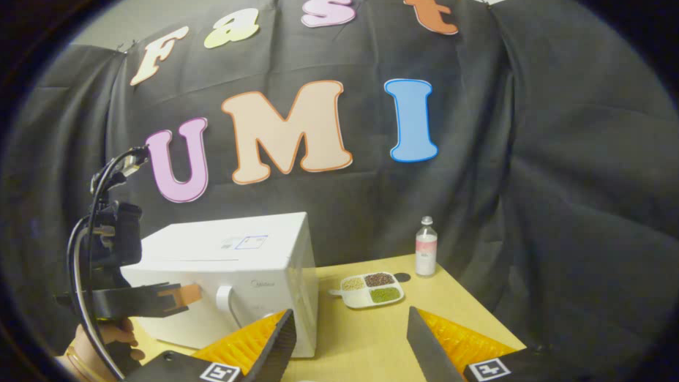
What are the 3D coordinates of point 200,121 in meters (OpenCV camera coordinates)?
(-0.441, -0.263, 0.626)

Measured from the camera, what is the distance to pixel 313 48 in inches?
23.92

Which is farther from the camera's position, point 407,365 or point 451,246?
point 451,246

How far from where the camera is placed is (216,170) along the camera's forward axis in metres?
0.657

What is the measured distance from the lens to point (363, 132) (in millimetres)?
661

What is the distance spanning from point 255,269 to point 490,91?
0.916 m

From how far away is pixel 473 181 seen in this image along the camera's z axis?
71.7 cm

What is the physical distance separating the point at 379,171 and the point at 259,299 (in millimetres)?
522

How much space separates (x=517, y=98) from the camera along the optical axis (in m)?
0.630

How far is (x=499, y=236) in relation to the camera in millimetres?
744

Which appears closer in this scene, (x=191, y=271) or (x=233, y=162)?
(x=191, y=271)

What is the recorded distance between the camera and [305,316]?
0.331 m

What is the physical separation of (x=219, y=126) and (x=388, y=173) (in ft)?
1.780

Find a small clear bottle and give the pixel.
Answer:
(426, 246)

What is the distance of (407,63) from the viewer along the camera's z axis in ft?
2.056

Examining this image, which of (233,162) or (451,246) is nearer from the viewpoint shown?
(233,162)

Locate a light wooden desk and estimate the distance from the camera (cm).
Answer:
(378, 355), 32.8 cm

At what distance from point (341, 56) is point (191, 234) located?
685mm

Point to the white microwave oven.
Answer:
[233,268]

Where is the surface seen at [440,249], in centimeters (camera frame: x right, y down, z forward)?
(35.2, 22.8, 74.4)
